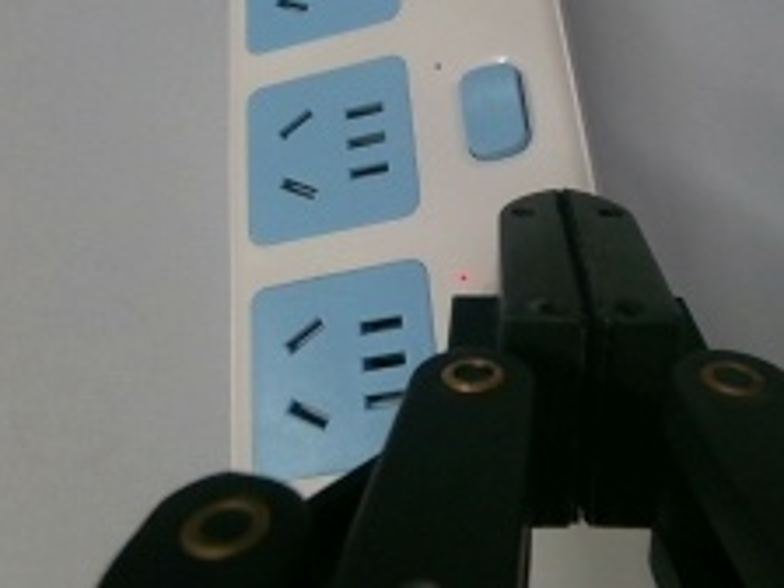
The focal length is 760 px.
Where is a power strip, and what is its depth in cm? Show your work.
Position in the image: (404, 82)
Endpoints: (232, 152), (586, 152)
Apparent span = 586 − 232 = 354 px
Real span ≈ 7.0 cm
Depth = focal length × real span / apparent span = 760 × 7.0 / 354 = 15.0 cm
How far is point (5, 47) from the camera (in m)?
0.22
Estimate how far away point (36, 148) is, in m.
0.20
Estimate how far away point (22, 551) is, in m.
0.17
